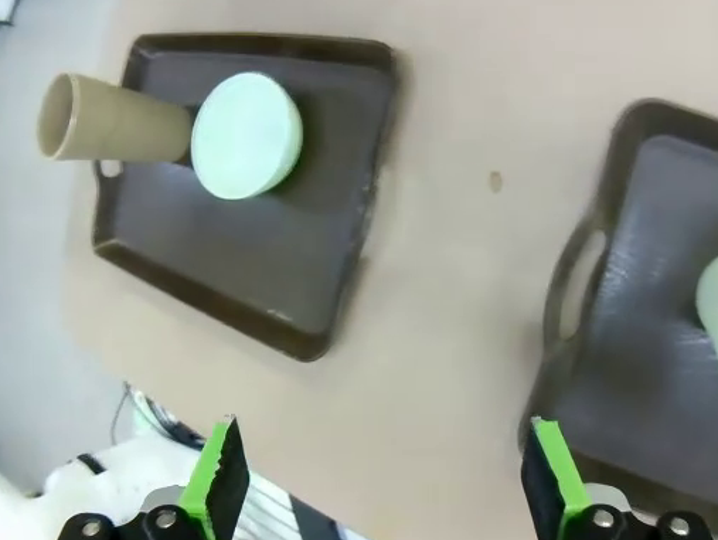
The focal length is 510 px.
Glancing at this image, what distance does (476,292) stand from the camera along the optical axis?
40.2cm

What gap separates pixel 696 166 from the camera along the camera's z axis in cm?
30.9

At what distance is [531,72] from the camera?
0.37 m

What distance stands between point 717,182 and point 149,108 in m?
0.51

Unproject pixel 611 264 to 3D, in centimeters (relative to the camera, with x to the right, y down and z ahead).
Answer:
(18.3, -0.5, 34.5)

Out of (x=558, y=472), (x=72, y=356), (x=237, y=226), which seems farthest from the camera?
(x=72, y=356)

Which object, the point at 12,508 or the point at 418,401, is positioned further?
the point at 12,508

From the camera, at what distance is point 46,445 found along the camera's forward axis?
2.57m

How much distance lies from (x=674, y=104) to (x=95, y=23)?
2.62 meters

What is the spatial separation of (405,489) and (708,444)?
0.878 ft

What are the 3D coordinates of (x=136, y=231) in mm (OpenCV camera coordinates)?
(-276, -49, 600)

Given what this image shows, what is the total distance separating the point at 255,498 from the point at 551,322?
57.4 cm

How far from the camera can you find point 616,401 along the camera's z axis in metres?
0.35

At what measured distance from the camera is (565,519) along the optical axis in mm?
94

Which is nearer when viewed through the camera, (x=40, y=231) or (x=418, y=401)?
(x=418, y=401)

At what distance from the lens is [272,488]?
27.86 inches

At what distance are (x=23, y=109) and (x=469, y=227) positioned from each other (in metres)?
3.15

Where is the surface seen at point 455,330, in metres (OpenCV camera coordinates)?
(0.078, 0.049, 0.413)

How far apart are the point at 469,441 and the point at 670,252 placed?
0.22 meters

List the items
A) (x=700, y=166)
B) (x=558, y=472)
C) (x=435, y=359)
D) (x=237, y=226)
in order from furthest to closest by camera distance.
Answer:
(x=237, y=226) > (x=435, y=359) > (x=700, y=166) > (x=558, y=472)

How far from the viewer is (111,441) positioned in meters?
2.14

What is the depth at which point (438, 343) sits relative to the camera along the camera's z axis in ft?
1.38

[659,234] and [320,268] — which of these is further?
[320,268]
